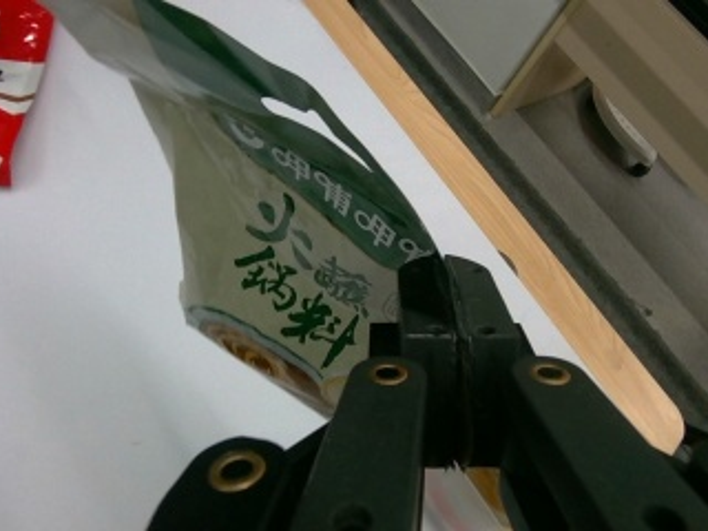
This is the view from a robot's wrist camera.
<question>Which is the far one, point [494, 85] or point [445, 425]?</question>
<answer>point [494, 85]</answer>
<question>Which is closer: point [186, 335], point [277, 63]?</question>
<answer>point [186, 335]</answer>
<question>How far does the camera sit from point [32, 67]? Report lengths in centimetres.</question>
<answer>39.9</answer>
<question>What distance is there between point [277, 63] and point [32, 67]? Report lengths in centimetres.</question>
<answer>20.9</answer>
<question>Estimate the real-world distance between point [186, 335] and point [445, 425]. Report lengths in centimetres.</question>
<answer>29.4</answer>
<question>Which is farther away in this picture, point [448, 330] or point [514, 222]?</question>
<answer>point [514, 222]</answer>
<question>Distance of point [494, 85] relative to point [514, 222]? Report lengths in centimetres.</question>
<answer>118.0</answer>
